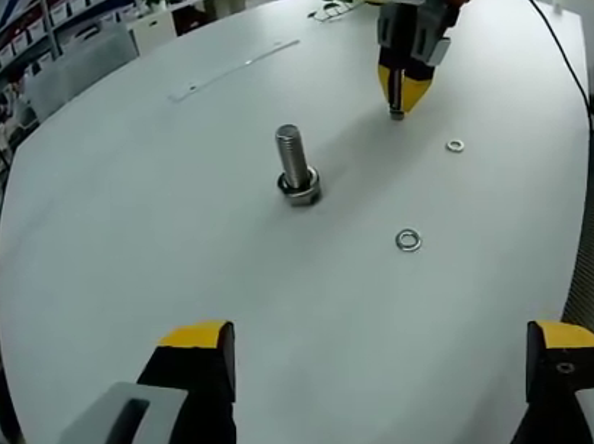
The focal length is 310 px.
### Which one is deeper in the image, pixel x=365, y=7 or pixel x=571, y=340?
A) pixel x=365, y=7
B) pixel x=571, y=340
A

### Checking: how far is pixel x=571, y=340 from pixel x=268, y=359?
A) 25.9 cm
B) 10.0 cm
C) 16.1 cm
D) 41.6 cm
C

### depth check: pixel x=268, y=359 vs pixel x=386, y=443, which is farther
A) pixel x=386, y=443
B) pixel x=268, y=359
B

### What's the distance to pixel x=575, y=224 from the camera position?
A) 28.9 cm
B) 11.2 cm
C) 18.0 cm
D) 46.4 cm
C

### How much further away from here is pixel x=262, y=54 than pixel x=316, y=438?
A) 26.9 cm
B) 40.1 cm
B

